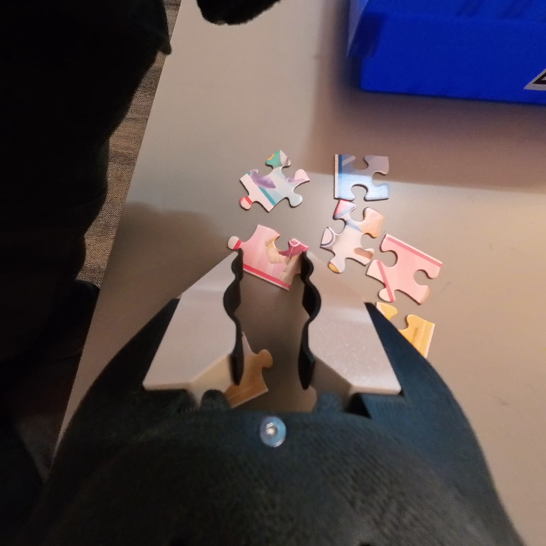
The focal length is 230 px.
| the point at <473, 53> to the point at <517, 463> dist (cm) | 25.0 |
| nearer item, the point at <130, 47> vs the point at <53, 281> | point at <130, 47> |
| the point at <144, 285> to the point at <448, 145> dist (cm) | 24.2 |
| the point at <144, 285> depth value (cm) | 15.3 |
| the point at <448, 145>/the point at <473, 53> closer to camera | point at <473, 53> |
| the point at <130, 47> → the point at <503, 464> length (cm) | 25.6 |
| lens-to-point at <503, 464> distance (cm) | 13.3 |
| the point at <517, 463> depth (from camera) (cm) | 13.3 |
